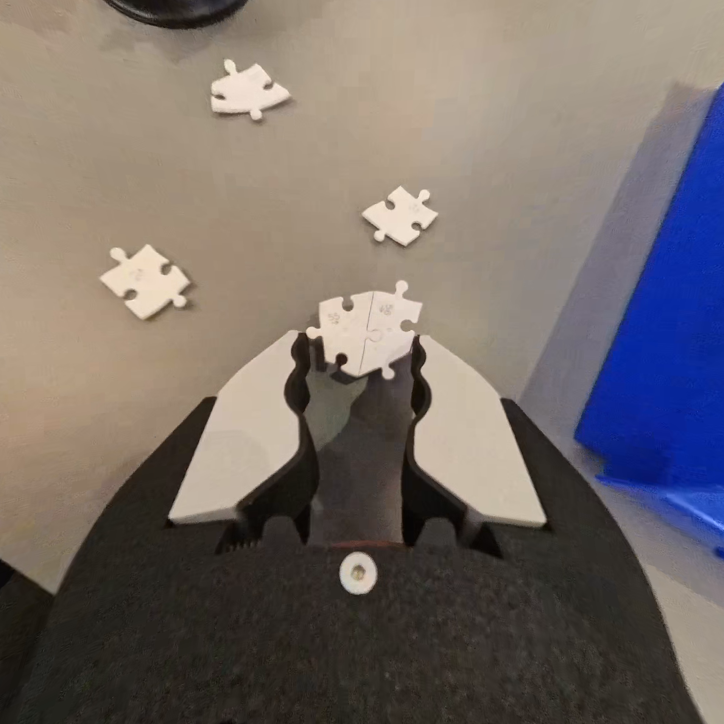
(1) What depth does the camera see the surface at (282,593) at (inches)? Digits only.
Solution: 1.8
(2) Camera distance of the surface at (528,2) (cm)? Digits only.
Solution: 19.7
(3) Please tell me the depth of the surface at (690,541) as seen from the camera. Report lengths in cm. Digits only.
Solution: 15.4
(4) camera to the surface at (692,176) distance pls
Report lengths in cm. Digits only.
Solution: 18.0
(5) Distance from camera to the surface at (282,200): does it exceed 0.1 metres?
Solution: yep
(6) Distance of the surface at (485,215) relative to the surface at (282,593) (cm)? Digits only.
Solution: 18.9
